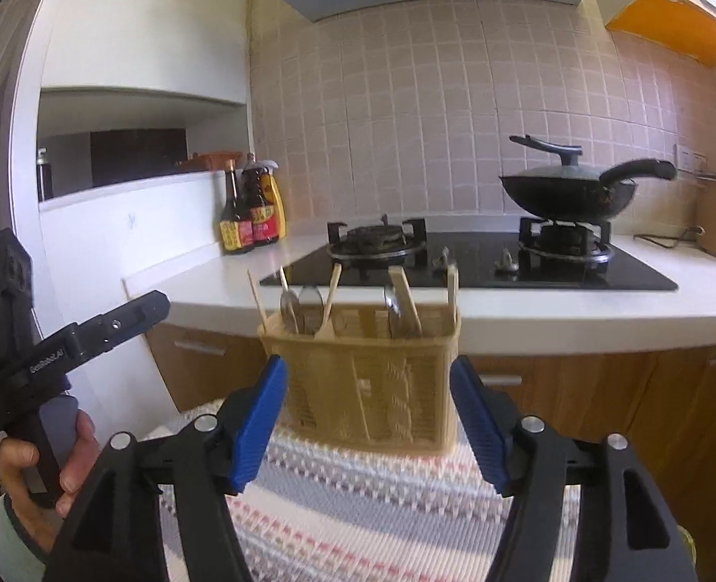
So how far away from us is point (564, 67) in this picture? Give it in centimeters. 58.6 cm
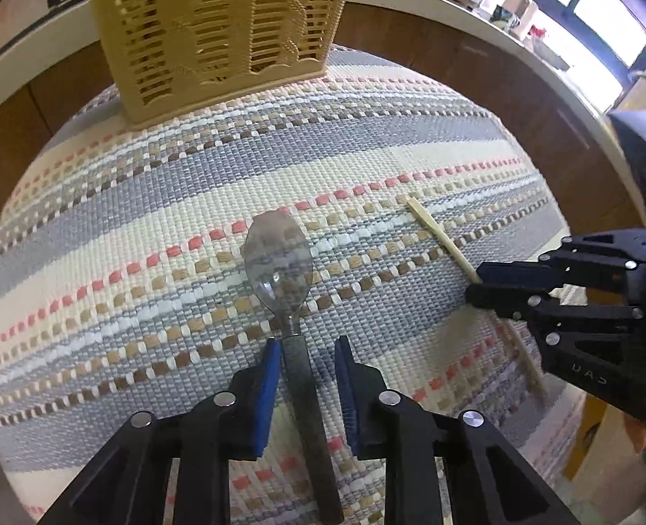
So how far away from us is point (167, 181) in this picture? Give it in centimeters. 14.8 cm
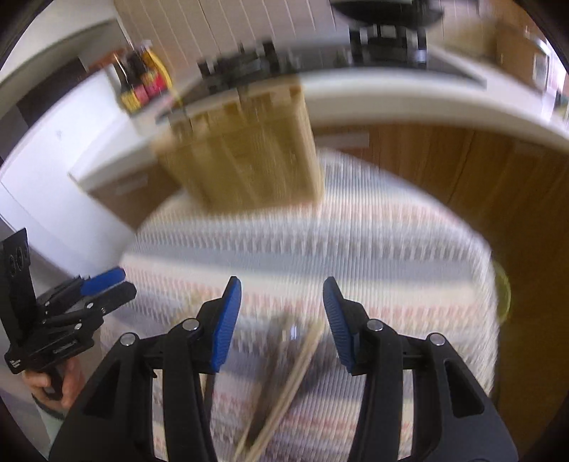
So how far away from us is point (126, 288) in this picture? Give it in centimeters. 15.5 cm
